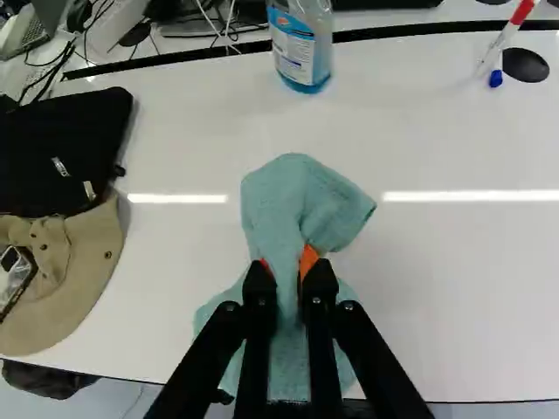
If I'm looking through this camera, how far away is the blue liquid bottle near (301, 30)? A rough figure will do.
12 inches
